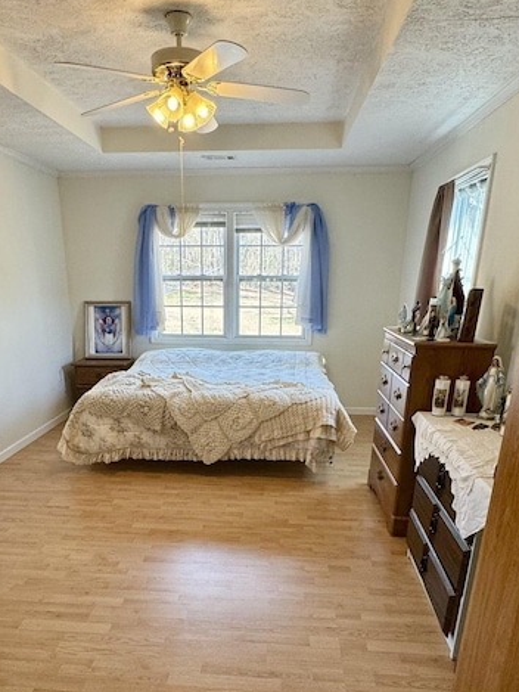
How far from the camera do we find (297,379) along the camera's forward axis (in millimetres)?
3993

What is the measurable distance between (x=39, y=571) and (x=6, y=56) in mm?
2822

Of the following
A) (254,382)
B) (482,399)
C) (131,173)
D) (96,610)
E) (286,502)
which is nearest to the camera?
(96,610)

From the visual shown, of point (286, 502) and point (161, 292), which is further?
point (161, 292)

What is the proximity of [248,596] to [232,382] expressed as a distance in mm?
2007

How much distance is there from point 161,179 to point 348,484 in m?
3.69

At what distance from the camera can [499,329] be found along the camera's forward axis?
286 cm

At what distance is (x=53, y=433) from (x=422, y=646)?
13.1 feet

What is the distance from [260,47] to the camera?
3.12 metres

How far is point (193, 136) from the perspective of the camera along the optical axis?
15.0 feet

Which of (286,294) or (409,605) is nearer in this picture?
(409,605)

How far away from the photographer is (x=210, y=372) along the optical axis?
4.24m

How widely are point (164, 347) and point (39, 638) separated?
12.8 feet

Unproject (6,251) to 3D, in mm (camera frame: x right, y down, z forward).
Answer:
(-2136, -721, 4176)

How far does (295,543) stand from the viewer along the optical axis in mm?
2573

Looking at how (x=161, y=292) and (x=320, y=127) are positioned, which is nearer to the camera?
(x=320, y=127)

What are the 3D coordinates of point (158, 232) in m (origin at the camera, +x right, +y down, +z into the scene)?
(-1.09, -1.10, 5.41)

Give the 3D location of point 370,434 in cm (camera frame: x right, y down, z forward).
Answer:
(109, 93, 470)

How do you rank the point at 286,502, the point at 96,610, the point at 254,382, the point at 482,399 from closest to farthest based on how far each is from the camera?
the point at 96,610
the point at 482,399
the point at 286,502
the point at 254,382

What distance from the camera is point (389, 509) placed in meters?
2.77

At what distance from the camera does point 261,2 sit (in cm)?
260

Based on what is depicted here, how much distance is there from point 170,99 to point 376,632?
2.75 m

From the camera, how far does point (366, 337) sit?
5.40 m
